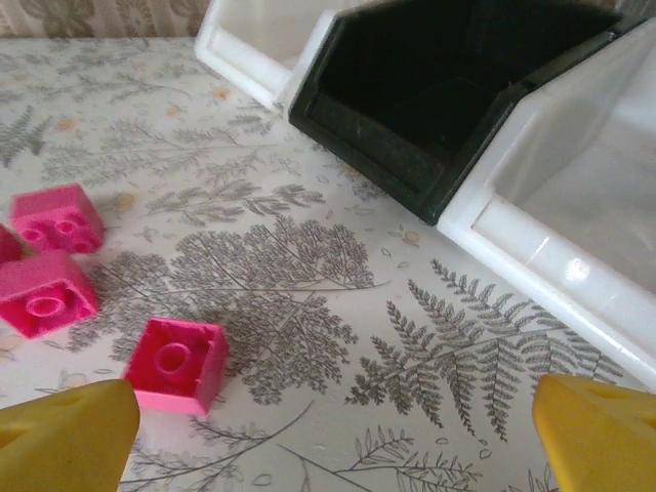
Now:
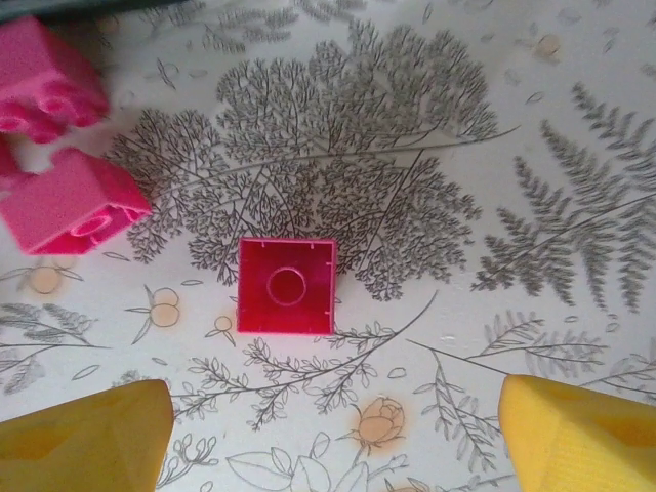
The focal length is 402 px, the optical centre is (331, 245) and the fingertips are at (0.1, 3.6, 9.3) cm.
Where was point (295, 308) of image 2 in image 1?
[173, 376]
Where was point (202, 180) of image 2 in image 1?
[144, 297]
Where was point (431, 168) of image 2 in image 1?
[319, 304]
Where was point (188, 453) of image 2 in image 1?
out of view
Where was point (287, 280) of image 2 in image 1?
[174, 356]
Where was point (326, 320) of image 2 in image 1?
[194, 387]
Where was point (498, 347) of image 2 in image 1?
[368, 463]
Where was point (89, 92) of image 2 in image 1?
[92, 230]
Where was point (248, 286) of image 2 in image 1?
[141, 353]
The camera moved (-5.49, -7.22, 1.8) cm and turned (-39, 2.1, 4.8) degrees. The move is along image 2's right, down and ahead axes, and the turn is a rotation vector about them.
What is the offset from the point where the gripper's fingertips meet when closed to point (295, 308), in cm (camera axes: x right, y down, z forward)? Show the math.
Match in image 1: (173, 376)
Lens distortion: small
Corrected for the turn = (173, 376) rotated by (39, -2.1, -4.8) degrees = (154, 106)
Parallax in y = 106 - 308 = -202 px
Pixels from centre = 106 - 245 = -139 px
Depth = (focal length * move down - pixels from centre * move ahead) / parallax = (402 * (-7.22) - (-139) * 1.8) / (-202) = (-2902.44 - (-250.2)) / (-202) = -2652.24 / (-202) = 13.1 cm
Right of the camera = (x - centre x) * depth / focal length = (295 - 331) * 13.1 / 402 = -1.2 cm
Down from the camera = (y - centre y) * depth / focal length = (308 - 245) * 13.1 / 402 = 2.1 cm
From the fingertips = (right, down, depth) - fingertips = (-1.2, 2.1, 13.1) - (0.1, 3.6, 9.3) = (-1.3, -1.5, 3.8) cm
Would closing now pinch that exact spot? no
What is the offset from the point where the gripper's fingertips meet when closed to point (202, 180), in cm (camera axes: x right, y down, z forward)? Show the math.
Match in image 1: (144, 297)
Lens distortion: small
Corrected for the turn = (144, 297) rotated by (39, -2.1, -4.8) degrees = (88, 17)
Parallax in y = 17 - 180 = -163 px
Pixels from centre = 17 - 245 = -228 px
Depth = (focal length * move down - pixels from centre * move ahead) / parallax = (402 * (-7.22) - (-228) * 1.8) / (-163) = (-2902.44 - (-410.4)) / (-163) = -2492.04 / (-163) = 15.3 cm
Right of the camera = (x - centre x) * depth / focal length = (202 - 331) * 15.3 / 402 = -4.9 cm
Down from the camera = (y - centre y) * depth / focal length = (180 - 245) * 15.3 / 402 = -2.5 cm
From the fingertips = (right, down, depth) - fingertips = (-4.9, -2.5, 15.3) - (0.1, 3.6, 9.3) = (-5.0, -6.1, 6.0) cm
Would closing now pinch that exact spot? no
